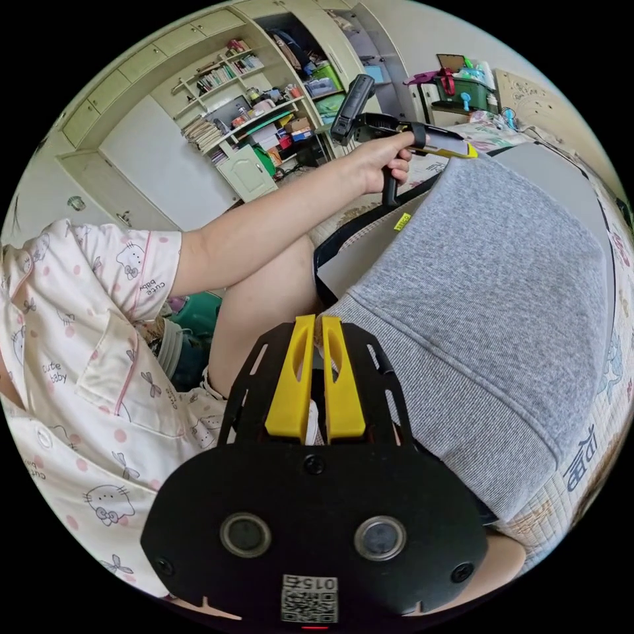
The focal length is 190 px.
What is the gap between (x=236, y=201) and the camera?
290.3 cm

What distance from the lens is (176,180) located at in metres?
2.068

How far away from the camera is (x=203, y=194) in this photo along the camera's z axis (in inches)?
98.78

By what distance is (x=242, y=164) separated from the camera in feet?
6.360

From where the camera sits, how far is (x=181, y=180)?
83.56 inches

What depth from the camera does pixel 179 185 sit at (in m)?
2.161

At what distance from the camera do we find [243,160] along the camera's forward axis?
189.8 centimetres

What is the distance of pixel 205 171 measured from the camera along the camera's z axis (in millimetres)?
2210
